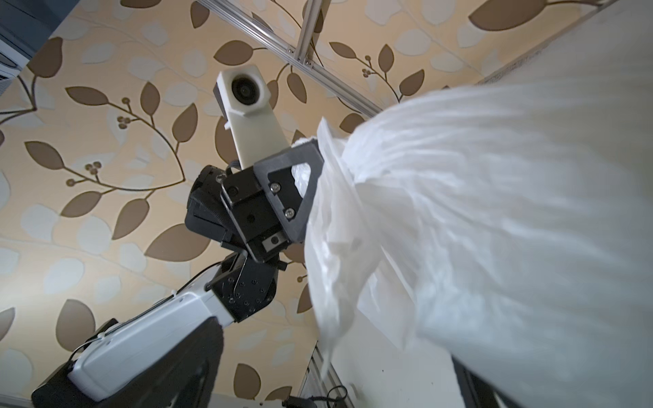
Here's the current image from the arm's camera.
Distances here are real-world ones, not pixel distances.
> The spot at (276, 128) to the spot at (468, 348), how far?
about 0.193m
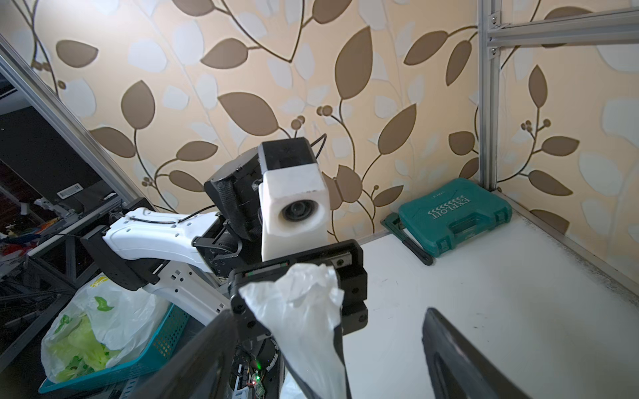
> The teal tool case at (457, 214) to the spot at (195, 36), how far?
about 0.772m
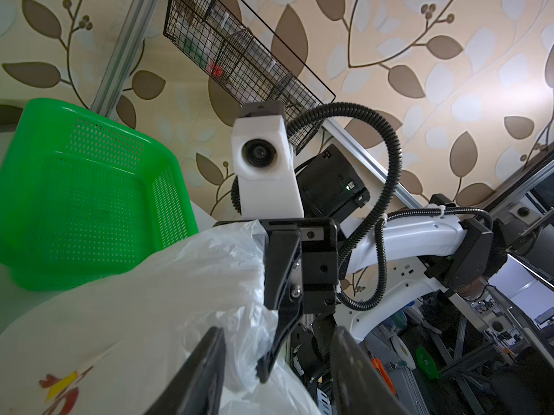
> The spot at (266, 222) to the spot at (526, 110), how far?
about 0.795m
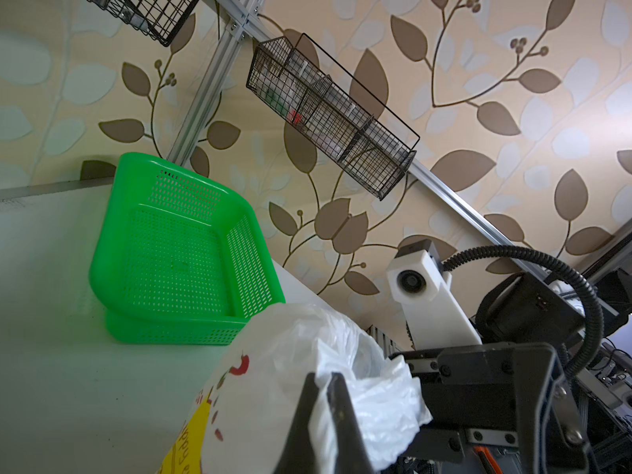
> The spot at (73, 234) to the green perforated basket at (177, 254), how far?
about 0.151m
